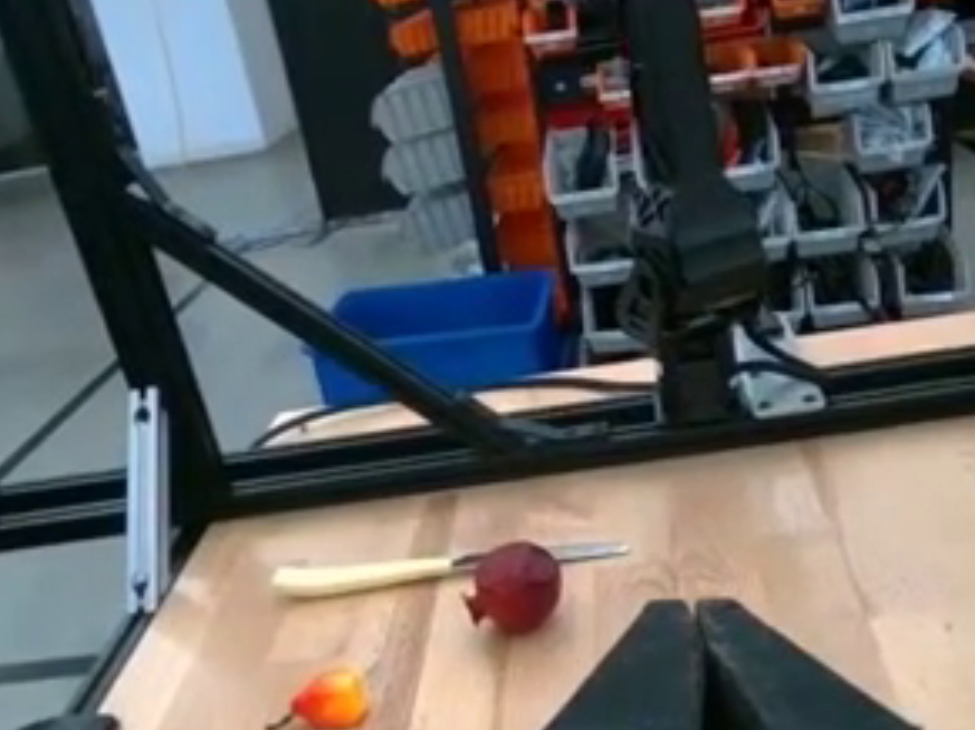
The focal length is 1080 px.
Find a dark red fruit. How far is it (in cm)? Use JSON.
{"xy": [514, 597], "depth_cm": 57.5}
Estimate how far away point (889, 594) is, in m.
0.571
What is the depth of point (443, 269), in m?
3.060
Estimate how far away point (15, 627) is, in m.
2.272
